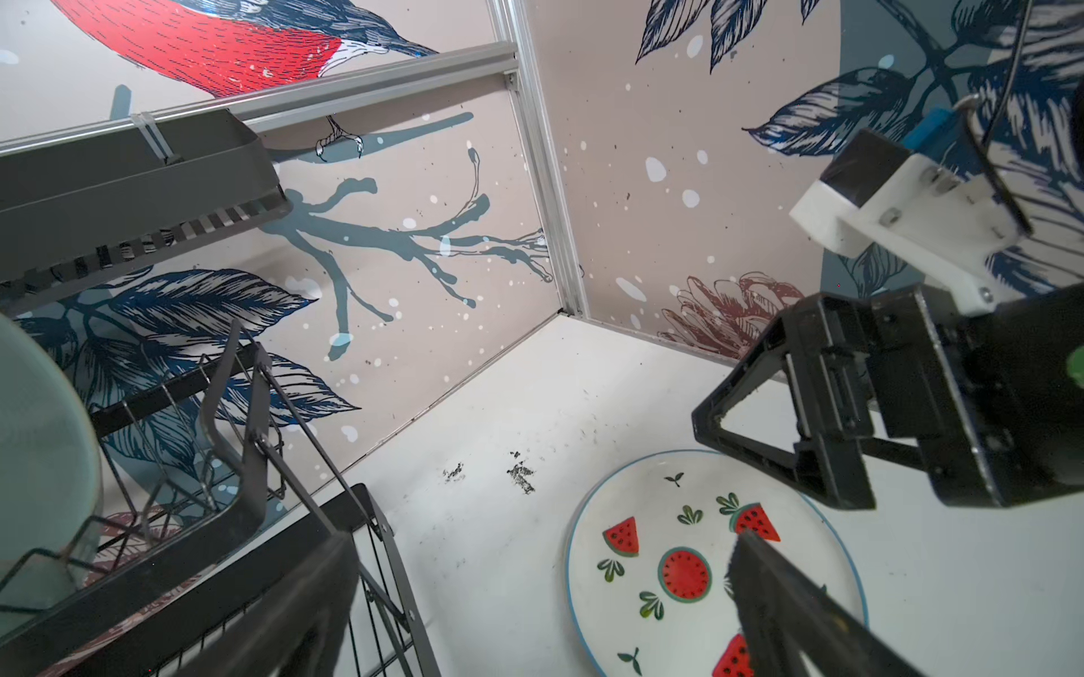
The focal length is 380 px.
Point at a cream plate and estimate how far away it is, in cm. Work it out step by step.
Position in the image: (652, 628)
Edges: (573, 618), (818, 511)
Size in pixels = √((818 − 573)² + (618 − 511)²) = 267 px
True size ≈ 21.0 cm
Distance from the camera = focal length × true size / size in pixels = 380 × 21.0 / 267 = 29.9 cm
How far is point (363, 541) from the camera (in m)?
0.428
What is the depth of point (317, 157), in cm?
47.8
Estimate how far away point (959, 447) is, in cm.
11.1
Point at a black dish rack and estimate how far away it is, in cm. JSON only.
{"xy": [276, 600], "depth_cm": 7.1}
